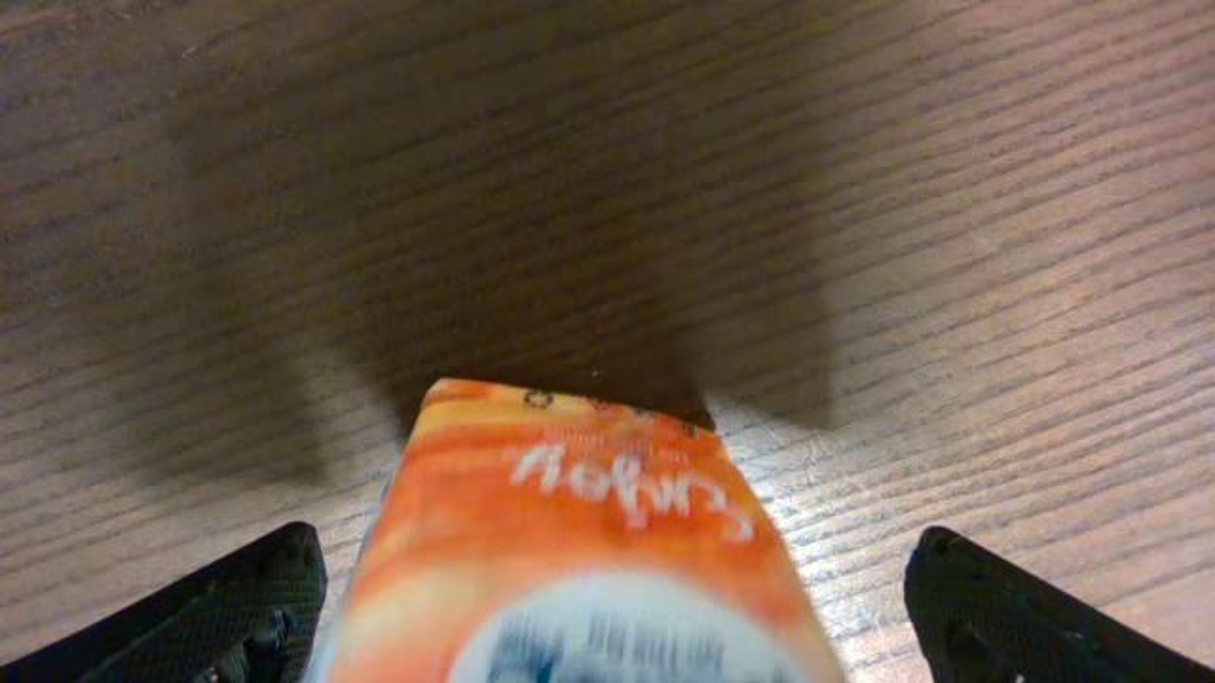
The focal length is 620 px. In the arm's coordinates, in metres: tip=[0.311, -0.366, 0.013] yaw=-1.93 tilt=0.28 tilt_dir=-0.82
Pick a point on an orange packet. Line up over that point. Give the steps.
Orange packet: pixel (576, 558)
Spot straight below the gripper: (594, 505)
Offset right in the picture ≈ -0.005 m
Offset up in the picture ≈ 0.014 m, ignoring height (the point only appears below the landing spot because of the viewpoint)
Picture right, in the arm's axes = (cos(yaw), sin(yaw)) = (cos(-1.93), sin(-1.93)) = (-0.352, -0.936)
Picture up, in the arm's axes = (-sin(yaw), cos(yaw)) = (0.936, -0.352)
Move = offset right × picture right + offset up × picture up = -0.005 × (-0.352, -0.936) + 0.014 × (0.936, -0.352) = (0.015, 0.000) m
New position = tip + move = (0.311, -0.366) + (0.015, 0.000) = (0.326, -0.366) m
Length of the move = √(0.015² + 0.000²) = 0.015 m
Lined up to begin with (within 0.02 m)? 0.015 < 0.02, so yes
